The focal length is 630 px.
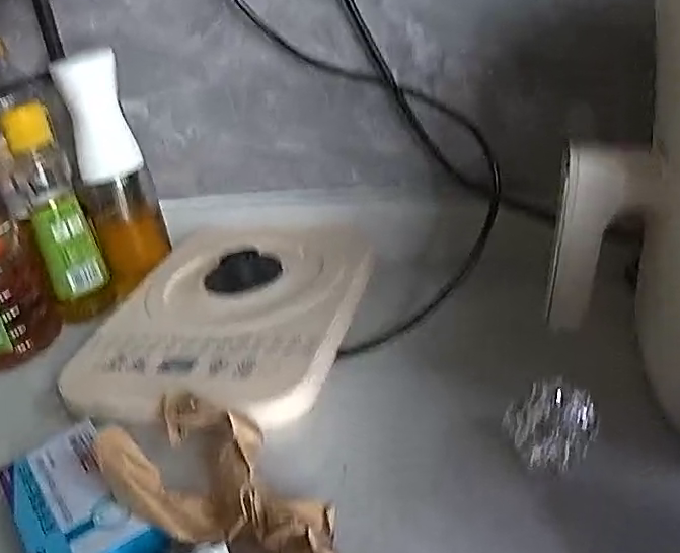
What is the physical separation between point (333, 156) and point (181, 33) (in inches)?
6.23

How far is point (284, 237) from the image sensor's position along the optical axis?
0.495 metres

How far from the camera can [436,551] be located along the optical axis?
25.2cm

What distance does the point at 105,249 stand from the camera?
48.8 centimetres

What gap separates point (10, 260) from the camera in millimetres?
422

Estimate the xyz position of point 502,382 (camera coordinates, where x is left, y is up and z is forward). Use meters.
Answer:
(-0.095, -0.058, 0.352)

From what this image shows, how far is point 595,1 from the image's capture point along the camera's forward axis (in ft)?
1.250

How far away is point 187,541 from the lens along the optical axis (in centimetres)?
25.1

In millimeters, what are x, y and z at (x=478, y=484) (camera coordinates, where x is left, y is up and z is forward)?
(-69, -97, 284)

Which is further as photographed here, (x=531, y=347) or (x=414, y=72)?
(x=414, y=72)

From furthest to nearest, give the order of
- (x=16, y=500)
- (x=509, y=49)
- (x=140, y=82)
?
(x=140, y=82)
(x=509, y=49)
(x=16, y=500)

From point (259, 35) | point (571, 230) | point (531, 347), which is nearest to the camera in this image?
point (571, 230)

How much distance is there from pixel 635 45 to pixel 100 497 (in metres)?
0.442

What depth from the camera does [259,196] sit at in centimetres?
52.5

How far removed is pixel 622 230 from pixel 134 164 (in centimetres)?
37.4

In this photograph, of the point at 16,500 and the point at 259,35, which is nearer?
the point at 16,500

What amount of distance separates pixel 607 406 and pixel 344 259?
0.209m

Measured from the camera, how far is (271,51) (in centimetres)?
46.1

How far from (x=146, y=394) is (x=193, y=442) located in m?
0.041

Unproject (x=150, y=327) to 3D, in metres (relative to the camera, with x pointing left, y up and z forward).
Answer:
(0.126, -0.031, 0.404)

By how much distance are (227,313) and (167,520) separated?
0.571ft

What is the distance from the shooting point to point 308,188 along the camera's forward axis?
512 millimetres
